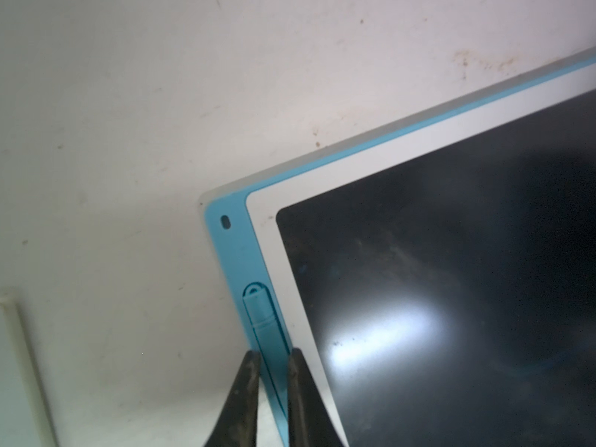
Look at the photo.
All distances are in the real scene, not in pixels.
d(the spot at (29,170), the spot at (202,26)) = 7 cm
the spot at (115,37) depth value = 8 cm
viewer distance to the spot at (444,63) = 10 cm
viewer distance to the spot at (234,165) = 9 cm
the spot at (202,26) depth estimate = 8 cm
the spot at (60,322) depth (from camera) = 8 cm
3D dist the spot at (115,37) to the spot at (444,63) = 12 cm
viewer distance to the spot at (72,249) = 8 cm
